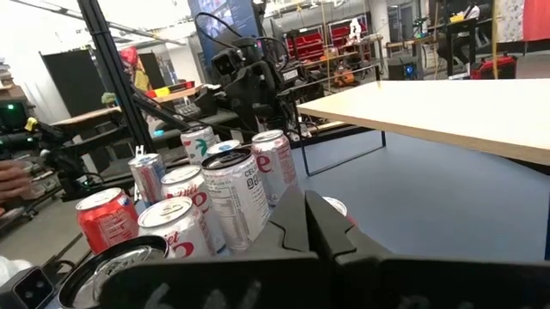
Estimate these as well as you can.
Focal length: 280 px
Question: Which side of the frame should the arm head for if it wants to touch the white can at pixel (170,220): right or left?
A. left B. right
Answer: A

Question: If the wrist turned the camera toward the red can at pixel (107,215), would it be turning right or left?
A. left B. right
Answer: A

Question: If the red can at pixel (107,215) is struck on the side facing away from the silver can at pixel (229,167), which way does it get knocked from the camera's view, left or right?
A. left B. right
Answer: B

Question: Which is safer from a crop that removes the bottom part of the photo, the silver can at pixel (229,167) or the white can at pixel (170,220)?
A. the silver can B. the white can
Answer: A

